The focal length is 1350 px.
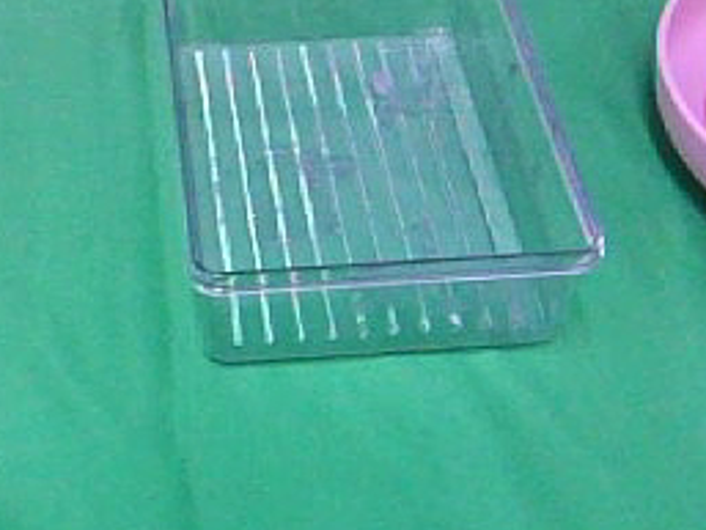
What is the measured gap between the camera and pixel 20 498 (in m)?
0.415

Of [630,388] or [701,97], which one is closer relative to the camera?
[630,388]

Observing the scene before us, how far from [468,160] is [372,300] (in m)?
0.114

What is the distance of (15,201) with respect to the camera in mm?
505

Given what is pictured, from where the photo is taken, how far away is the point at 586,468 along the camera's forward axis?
0.446 meters

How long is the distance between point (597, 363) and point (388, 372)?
7.2cm

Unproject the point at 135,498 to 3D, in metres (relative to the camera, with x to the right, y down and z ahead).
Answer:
(-0.068, 0.074, 0.420)

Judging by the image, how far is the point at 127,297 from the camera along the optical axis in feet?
1.565

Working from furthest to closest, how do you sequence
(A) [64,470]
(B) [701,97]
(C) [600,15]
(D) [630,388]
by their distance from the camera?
1. (C) [600,15]
2. (B) [701,97]
3. (D) [630,388]
4. (A) [64,470]

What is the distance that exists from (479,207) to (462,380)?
84 millimetres

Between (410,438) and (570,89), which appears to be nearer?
(410,438)

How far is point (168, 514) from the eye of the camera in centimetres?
41.7

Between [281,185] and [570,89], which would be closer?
[281,185]

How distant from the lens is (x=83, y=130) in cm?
53.6

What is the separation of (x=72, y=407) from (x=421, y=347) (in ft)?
0.399

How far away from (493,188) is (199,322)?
0.429 ft

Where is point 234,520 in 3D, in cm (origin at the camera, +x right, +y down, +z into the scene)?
(-3.7, 8.0, 41.8)

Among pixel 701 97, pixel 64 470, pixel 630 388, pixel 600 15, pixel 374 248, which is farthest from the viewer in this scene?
pixel 600 15

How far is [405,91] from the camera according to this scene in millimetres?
567

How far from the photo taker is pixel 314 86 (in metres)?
0.565

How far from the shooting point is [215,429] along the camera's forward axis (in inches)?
17.37

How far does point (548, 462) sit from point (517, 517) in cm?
2.5

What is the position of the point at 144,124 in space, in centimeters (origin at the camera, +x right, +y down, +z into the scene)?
(-8.3, -5.6, 54.0)
